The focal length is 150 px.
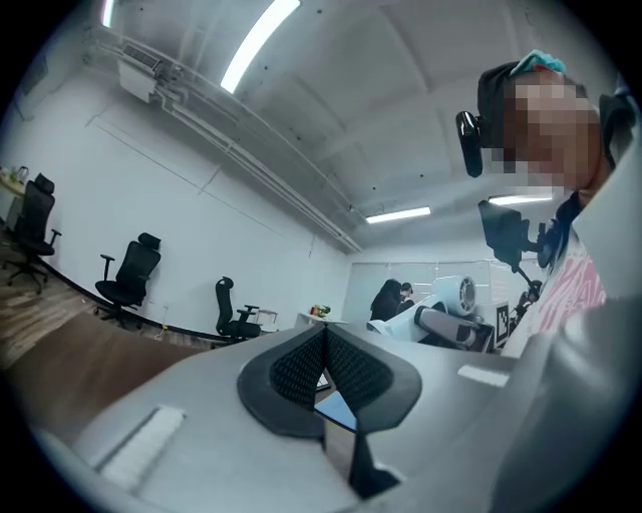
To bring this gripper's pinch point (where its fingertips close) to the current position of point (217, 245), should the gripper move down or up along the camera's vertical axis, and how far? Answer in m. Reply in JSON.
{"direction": "up", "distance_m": 0.156}

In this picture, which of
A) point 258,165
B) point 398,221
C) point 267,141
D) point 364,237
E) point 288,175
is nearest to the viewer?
point 258,165

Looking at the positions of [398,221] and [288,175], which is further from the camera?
[398,221]

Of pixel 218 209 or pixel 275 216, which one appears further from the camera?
pixel 275 216

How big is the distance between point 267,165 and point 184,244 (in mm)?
2085

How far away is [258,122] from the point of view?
6.843 feet

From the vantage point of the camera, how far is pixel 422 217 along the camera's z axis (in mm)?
3314

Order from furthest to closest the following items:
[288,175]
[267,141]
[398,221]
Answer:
[398,221]
[288,175]
[267,141]

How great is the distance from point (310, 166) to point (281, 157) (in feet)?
2.15

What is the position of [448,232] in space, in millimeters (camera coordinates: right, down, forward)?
(2830, -441, 2817)

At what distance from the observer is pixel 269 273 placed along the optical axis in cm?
273.2

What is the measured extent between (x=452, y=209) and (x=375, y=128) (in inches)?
96.68

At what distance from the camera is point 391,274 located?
3.40 meters

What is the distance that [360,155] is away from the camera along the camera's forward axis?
2.58 metres

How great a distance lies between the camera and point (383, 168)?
105.54 inches

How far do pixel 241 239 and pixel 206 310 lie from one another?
1269 millimetres

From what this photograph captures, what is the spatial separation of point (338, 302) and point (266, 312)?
2.05 metres

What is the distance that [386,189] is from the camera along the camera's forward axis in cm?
312.1

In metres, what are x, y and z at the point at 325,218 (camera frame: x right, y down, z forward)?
(0.047, -0.692, 3.053)

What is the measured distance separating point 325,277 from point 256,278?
180.2 cm

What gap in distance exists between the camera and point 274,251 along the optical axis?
2.85 metres

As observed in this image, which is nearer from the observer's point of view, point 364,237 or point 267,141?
point 267,141

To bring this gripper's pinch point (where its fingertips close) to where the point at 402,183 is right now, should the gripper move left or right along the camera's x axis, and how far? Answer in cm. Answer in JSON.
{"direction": "right", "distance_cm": 167.5}

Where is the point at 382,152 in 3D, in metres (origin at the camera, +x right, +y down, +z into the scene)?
(1.096, -1.845, 2.386)

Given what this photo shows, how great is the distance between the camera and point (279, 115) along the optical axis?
2.11 m

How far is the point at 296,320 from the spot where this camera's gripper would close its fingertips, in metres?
3.34

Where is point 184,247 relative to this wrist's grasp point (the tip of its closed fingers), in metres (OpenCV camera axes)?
(-2.015, -0.118, 1.616)
